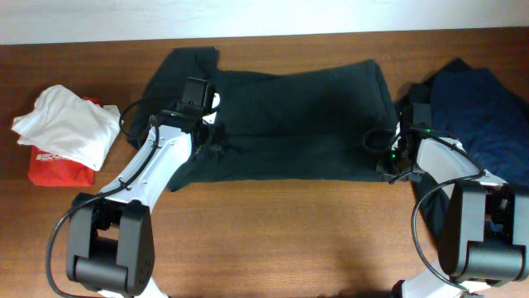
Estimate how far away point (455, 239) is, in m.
0.48
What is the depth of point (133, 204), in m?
0.46
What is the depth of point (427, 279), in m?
0.60
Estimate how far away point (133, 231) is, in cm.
44.9
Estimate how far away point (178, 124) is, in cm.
61.5
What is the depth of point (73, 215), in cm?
45.5
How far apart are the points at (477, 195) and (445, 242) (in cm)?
8.0
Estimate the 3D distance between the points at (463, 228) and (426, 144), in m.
0.21
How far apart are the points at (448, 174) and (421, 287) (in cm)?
20.1
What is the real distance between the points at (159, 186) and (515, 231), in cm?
46.9
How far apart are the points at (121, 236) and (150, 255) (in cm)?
5.8
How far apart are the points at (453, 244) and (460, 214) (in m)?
0.04
